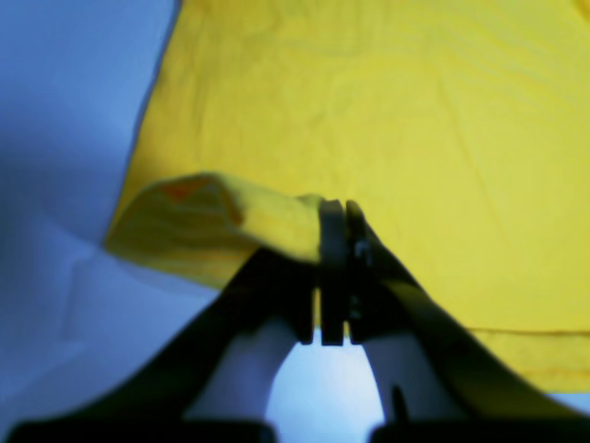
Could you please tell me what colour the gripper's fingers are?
Black
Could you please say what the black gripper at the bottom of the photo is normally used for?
Grasping and holding objects
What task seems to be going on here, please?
Gripping or folding a cloth
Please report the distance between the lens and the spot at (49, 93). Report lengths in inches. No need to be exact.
Roughly 8 inches.
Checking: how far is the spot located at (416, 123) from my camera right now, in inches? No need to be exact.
Looks like 10 inches.
